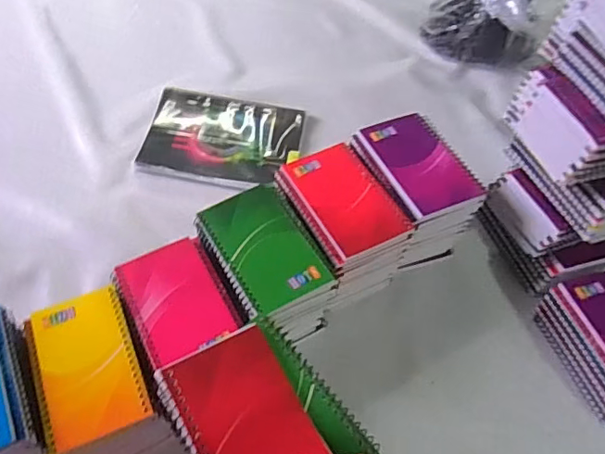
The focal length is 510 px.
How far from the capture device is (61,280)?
58.2 centimetres

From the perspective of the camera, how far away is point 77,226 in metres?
0.62

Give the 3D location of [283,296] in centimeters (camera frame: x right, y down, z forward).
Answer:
(-1.8, 6.3, 46.9)

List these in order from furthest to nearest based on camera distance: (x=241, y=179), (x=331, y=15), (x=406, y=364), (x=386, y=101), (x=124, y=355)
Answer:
(x=331, y=15)
(x=386, y=101)
(x=241, y=179)
(x=406, y=364)
(x=124, y=355)

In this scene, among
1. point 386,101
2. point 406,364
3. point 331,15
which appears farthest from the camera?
point 331,15

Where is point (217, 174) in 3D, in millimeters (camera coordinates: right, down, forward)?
(-115, -70, 679)

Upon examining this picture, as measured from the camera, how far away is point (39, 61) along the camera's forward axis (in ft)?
2.51

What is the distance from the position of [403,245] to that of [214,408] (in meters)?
0.28

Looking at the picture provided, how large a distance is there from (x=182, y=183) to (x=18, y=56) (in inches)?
14.94

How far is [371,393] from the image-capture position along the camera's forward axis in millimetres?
568

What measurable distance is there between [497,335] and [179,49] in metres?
0.61

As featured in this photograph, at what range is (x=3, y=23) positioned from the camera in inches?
31.80

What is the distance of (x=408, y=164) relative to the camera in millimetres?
575

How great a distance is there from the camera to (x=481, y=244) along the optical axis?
0.66 m

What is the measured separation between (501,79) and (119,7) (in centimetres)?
63.8

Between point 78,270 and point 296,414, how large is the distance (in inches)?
14.08

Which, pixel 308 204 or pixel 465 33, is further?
pixel 465 33

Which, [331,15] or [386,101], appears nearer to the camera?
[386,101]

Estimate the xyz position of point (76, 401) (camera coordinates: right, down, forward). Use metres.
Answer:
(-0.190, 0.147, 0.412)

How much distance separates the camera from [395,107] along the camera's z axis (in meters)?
0.78

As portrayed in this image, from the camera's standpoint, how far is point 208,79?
0.76 metres

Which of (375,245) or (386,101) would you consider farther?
(386,101)

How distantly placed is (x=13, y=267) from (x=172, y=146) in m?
0.26
